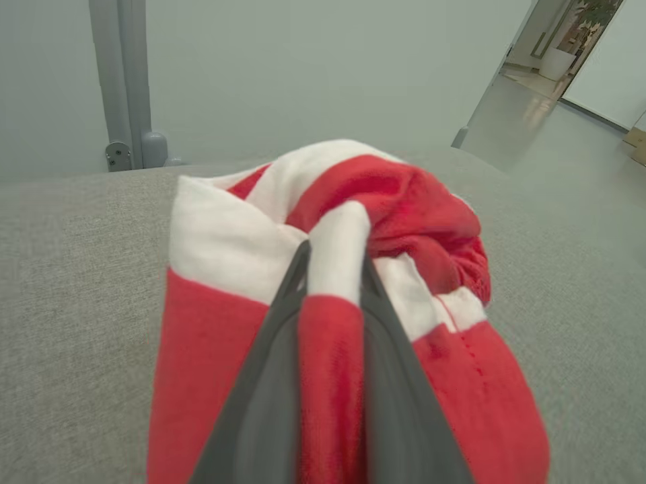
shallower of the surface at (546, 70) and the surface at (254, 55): surface at (254, 55)
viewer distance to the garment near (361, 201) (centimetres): 9.2
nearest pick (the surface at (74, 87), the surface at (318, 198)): surface at (318, 198)
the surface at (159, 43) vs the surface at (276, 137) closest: surface at (159, 43)
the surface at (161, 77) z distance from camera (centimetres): 51.7
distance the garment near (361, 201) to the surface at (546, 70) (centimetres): 472.7
